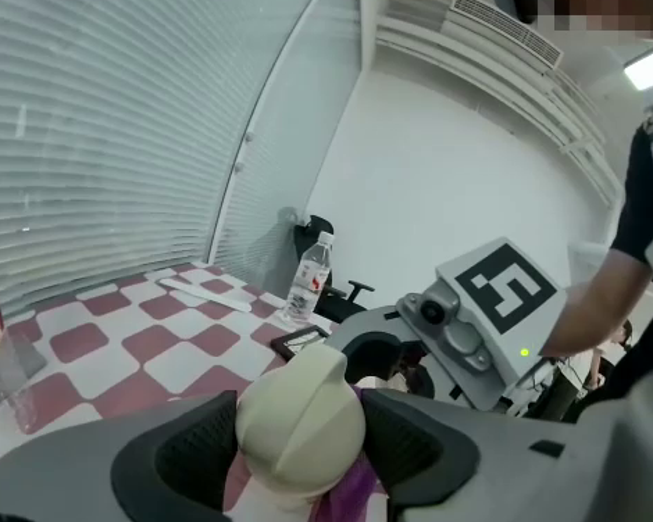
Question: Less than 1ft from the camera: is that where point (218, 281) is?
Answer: no

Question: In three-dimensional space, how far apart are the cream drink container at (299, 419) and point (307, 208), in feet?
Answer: 5.9ft

